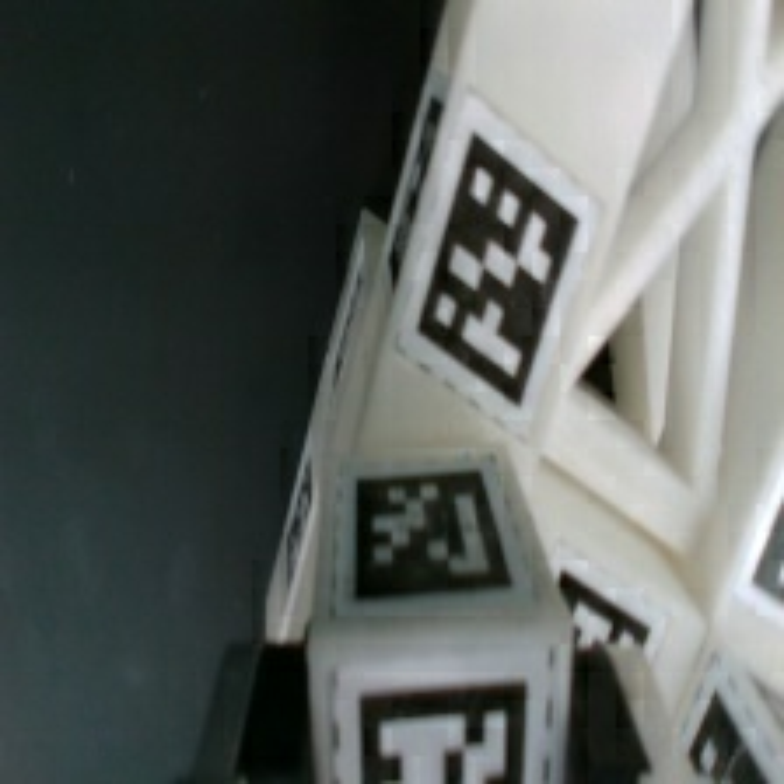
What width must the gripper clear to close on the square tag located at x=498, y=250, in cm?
~2.8 centimetres.

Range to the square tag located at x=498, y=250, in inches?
~3.7 inches.

